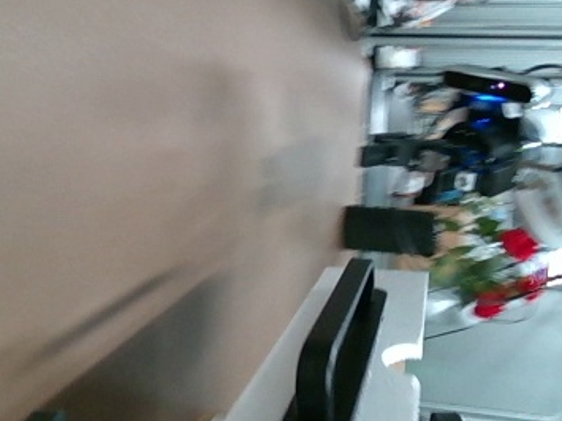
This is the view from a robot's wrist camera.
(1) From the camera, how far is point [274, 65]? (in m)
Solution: 0.719 m.
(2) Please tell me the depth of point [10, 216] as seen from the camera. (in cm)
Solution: 28.5 cm.
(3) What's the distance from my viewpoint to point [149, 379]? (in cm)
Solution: 45.2 cm.
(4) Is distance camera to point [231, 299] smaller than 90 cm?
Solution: Yes.
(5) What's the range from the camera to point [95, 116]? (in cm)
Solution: 35.2 cm.
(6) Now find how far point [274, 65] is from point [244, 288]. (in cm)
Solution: 26.2 cm.
